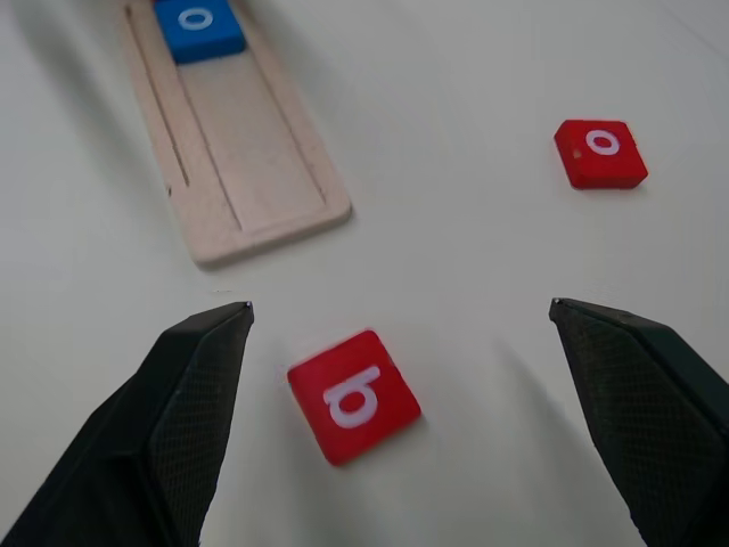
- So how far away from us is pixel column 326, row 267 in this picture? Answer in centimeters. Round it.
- Relative to the camera, pixel column 326, row 267 sits at a depth of 16 cm.
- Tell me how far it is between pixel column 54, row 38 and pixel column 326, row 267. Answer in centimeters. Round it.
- From pixel column 54, row 38 to pixel column 326, row 267 it is 16 cm.
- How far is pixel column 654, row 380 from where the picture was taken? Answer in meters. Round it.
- Along the camera's viewing axis, pixel column 654, row 380 is 0.07 m out.
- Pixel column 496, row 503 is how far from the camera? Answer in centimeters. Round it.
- Looking through the camera, pixel column 496, row 503 is about 14 cm away.
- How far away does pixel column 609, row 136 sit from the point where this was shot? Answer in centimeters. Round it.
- The distance between the lens and pixel column 609, row 136 is 20 cm.
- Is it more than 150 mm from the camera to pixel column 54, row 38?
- Yes
